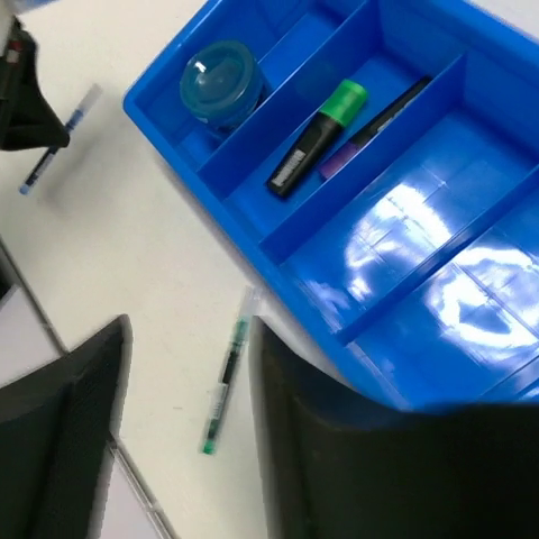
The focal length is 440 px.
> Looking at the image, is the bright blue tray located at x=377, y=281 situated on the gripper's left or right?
To line up with the bright blue tray, the gripper must shift right.
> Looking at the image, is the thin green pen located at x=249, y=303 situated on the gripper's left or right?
To line up with the thin green pen, the gripper must shift right.
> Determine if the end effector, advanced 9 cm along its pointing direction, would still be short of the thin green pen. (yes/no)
Yes
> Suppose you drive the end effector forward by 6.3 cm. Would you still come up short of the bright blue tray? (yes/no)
Yes
